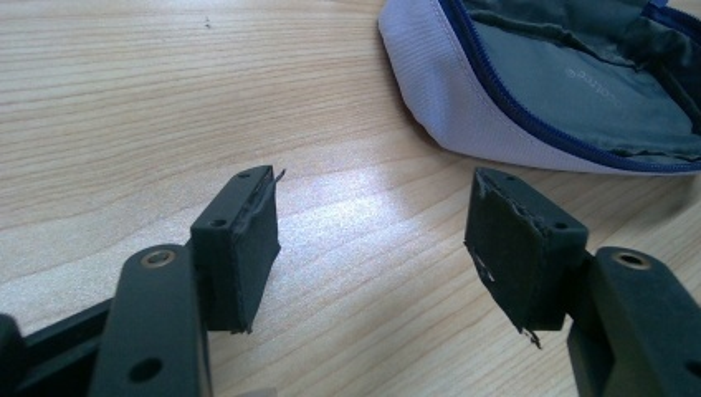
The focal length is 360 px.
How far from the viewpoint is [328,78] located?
0.523 feet

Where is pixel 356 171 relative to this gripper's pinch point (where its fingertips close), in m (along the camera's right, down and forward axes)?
(-0.008, -0.013, 0.030)

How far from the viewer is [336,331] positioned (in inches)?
4.42

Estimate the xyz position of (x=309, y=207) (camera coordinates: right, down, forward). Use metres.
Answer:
(-0.015, 0.003, 0.128)

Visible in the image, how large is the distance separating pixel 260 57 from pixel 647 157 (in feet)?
0.601

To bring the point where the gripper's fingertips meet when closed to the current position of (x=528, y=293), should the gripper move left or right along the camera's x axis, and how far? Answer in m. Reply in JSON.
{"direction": "right", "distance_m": 0.026}

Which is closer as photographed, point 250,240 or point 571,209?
point 250,240

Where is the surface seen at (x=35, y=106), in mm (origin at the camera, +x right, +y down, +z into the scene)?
(-101, -29, 114)

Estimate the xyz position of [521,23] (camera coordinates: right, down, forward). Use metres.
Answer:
(0.103, -0.105, 0.214)

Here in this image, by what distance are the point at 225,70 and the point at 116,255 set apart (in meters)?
0.081

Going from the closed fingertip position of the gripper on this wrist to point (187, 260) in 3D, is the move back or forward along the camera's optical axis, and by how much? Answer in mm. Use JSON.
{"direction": "back", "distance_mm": 50}

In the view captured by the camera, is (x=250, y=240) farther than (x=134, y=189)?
No

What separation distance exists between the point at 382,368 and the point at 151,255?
0.079 metres

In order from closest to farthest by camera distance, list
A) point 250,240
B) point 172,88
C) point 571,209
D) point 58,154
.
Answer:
point 250,240
point 58,154
point 172,88
point 571,209

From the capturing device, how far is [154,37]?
0.140 metres

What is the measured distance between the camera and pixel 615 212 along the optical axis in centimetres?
18.2

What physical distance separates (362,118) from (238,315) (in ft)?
0.350

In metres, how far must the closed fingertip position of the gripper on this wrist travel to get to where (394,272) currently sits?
0.029

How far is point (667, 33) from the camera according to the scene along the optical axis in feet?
0.777

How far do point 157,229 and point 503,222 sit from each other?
9.7 cm

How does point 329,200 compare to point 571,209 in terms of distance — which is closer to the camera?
point 329,200

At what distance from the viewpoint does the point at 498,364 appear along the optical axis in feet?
0.408

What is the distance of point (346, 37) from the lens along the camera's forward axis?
0.577ft

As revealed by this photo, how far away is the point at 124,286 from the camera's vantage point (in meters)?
0.055

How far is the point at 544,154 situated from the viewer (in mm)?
139

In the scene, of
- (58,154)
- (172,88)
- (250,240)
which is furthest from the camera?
(172,88)

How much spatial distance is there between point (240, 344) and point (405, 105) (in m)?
0.122
